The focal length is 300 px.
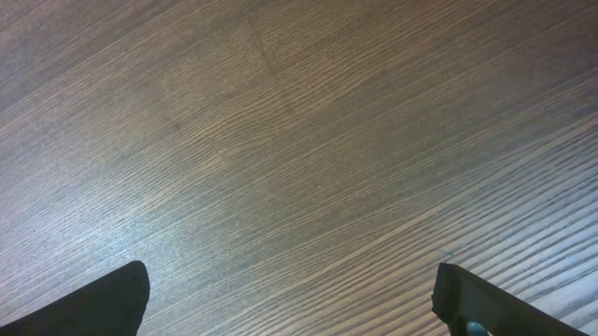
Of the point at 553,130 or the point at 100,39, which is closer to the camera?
the point at 553,130

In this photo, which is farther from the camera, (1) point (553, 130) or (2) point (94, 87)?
(2) point (94, 87)

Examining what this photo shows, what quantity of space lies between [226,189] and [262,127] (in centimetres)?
6.3

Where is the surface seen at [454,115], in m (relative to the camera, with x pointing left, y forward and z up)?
(-0.132, 0.250, 0.043)

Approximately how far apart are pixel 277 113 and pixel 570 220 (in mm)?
255

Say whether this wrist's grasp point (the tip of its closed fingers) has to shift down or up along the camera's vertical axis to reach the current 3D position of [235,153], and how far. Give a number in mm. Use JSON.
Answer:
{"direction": "up", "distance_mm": 47}

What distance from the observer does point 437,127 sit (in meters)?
0.251

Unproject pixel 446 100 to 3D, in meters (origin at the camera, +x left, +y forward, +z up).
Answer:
(-0.125, 0.251, 0.056)

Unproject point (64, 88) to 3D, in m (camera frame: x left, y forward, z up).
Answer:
(0.214, 0.278, 0.074)

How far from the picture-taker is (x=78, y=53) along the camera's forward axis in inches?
10.91

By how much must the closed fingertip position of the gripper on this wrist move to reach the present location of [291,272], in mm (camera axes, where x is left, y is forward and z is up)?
(4, 164, -55)

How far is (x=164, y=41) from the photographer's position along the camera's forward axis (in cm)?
27.1

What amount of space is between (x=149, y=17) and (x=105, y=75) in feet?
0.219

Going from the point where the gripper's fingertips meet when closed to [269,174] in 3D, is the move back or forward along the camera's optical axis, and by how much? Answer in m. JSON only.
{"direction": "forward", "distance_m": 0.167}

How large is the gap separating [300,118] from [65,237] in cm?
24.1

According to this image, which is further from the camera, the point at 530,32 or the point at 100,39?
the point at 100,39

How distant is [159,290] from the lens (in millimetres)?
269

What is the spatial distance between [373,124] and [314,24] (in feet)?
0.328

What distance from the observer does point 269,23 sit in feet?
0.864

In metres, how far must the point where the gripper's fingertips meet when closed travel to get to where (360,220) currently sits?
0.170

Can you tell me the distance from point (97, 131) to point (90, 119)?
1.3cm

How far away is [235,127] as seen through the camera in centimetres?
26.5

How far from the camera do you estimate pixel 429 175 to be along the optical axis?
25.1cm

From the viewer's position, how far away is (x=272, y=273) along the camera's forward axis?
26.1 cm

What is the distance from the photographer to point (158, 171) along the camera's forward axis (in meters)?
0.270
